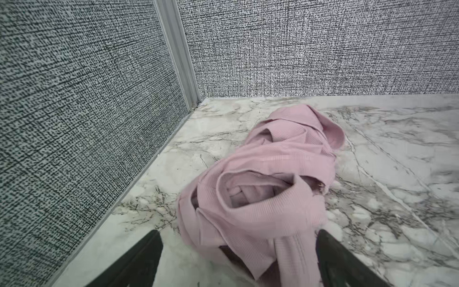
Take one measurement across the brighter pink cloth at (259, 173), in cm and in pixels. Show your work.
Actual size ≈ 16.7 cm
Edge pixels: (244, 263), (270, 114)
Apparent size = √((270 - 244)² + (263 - 114)²) = 151 px
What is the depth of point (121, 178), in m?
0.319
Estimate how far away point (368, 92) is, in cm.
42.2
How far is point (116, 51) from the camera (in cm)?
30.0
